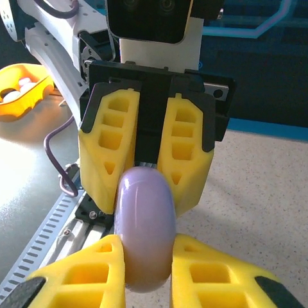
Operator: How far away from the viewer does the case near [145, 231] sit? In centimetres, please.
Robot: 8.0
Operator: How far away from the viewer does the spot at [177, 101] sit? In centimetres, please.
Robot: 13.5
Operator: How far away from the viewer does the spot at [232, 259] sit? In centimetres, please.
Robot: 7.2
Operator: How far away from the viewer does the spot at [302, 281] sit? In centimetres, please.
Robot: 35.9
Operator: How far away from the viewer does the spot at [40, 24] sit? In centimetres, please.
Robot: 39.5
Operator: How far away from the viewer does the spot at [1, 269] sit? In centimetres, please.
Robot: 36.6
